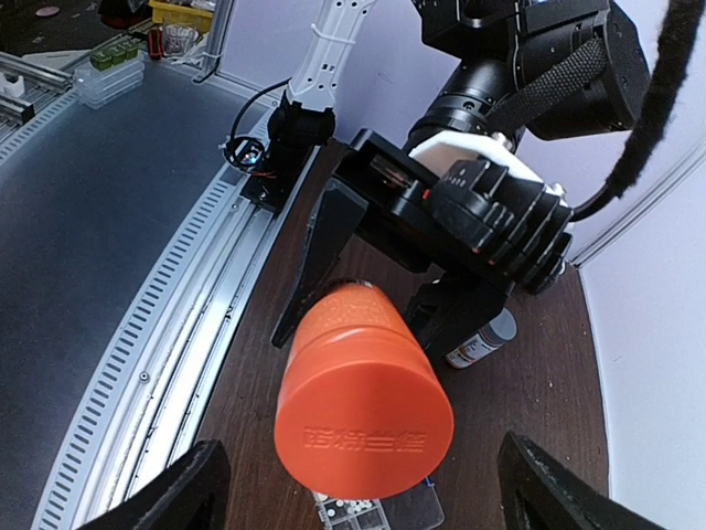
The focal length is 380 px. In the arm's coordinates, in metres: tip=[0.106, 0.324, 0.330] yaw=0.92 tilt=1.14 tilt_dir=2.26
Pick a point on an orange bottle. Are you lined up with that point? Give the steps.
Orange bottle: at (364, 424)
Going straight down, the gripper lands at: (359, 464)
Error right in the picture ~ -0.001 m
Error up in the picture ~ 0.010 m
Picture right, in the arm's axes = (cos(yaw), sin(yaw)) = (cos(0.92), sin(0.92)) = (0.606, 0.796)
Picture up, in the arm's axes = (-sin(yaw), cos(yaw)) = (-0.796, 0.606)
Move = error right * picture right + error up * picture up = -0.001 * (0.606, 0.796) + 0.010 * (-0.796, 0.606) = (-0.009, 0.005) m
New position = tip + move = (0.106, 0.324) + (-0.009, 0.005) = (0.097, 0.329) m
Distance to move = sqrt((-0.009)**2 + 0.005**2) = 0.010 m
Lined up (within 0.02 m)? 0.010 < 0.02, so yes
